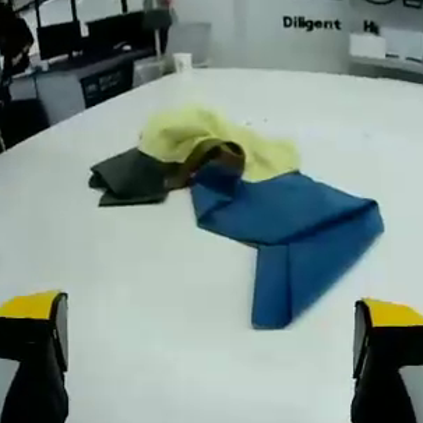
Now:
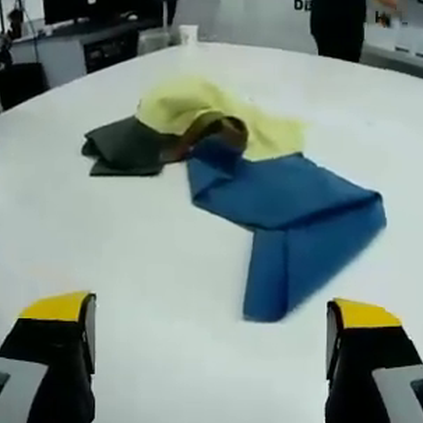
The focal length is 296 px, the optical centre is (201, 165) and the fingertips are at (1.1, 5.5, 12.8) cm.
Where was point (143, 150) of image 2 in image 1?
[147, 179]
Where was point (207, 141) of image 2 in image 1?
[208, 167]
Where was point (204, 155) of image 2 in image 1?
[206, 180]
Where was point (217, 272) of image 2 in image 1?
[224, 288]
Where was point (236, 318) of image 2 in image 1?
[245, 328]
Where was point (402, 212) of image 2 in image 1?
[400, 217]
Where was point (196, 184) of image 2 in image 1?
[199, 208]
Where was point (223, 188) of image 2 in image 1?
[225, 209]
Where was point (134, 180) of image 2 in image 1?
[140, 208]
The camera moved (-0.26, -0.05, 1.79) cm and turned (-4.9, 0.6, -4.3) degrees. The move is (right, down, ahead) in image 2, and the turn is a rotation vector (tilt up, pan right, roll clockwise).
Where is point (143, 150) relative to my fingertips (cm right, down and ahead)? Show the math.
Same point in image 1: (147, 179)
Lens distortion: small
Without the rotation = (147, 179) rotated by (4.9, -0.6, 4.3) degrees = (144, 149)
Shift in x = 144 - 143 = 1 px, too small to triangulate
Depth by eye ≈ 36.2 cm
Right of the camera = (x - centre x) · depth / focal length = (143 - 201) · 36.2 / 296 = -7.1 cm
Down from the camera = (y - centre y) · depth / focal length = (150 - 165) · 36.2 / 296 = -1.8 cm
From the fingertips = (right, down, depth) - fingertips = (-7.1, -1.8, 36.2) - (1.1, 5.5, 12.8) = (-8.2, -7.3, 23.4) cm
Would the fingertips close on that exact spot? no
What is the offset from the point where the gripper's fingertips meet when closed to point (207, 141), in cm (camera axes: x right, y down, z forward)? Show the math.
Same point in image 1: (208, 167)
Lens distortion: small
Without the rotation = (208, 167) rotated by (4.9, -0.6, 4.3) degrees = (206, 142)
Shift in x = 206 - 207 = -1 px, too small to triangulate
Depth by eye ≈ 34.0 cm
Right of the camera = (x - centre x) · depth / focal length = (207 - 201) · 34.0 / 296 = 0.7 cm
Down from the camera = (y - centre y) · depth / focal length = (141 - 165) · 34.0 / 296 = -2.8 cm
From the fingertips = (right, down, depth) - fingertips = (0.7, -2.8, 34.0) - (1.1, 5.5, 12.8) = (-0.4, -8.3, 21.2) cm
Would the fingertips close on that exact spot? no
